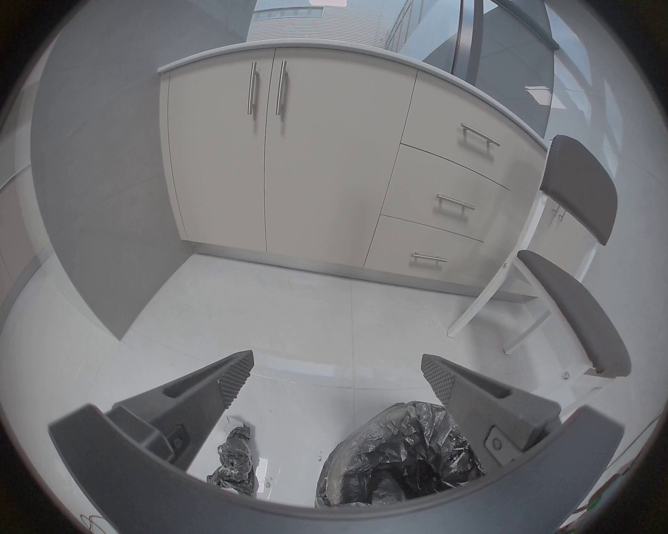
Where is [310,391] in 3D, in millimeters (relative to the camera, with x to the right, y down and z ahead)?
(-62, 329, 414)

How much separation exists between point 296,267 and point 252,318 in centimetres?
29.8

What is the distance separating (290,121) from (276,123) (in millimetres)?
40

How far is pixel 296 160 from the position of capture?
463 mm

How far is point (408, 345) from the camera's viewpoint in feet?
1.865

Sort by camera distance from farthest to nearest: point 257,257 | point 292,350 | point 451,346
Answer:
point 257,257 > point 451,346 > point 292,350

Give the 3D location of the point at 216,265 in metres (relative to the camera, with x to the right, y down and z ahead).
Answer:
(-0.522, -0.008, 0.714)

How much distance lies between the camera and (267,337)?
1.695ft

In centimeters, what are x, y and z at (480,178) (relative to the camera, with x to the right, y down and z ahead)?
(47.1, -28.6, 44.2)

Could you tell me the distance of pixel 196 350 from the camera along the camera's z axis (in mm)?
421

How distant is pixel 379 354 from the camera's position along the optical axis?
1.750ft

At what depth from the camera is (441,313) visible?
2.342 feet

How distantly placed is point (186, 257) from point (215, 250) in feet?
0.483

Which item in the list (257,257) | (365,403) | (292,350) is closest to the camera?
(365,403)

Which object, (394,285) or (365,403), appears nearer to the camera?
(365,403)

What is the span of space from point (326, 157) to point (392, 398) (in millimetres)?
704

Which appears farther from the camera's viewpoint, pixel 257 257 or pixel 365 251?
pixel 257 257

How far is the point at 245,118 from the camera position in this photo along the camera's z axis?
1.259 feet

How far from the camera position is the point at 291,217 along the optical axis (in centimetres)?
57.7

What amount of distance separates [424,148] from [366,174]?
0.608 feet

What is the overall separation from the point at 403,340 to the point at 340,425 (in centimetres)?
35.1

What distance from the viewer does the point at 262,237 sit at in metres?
0.625
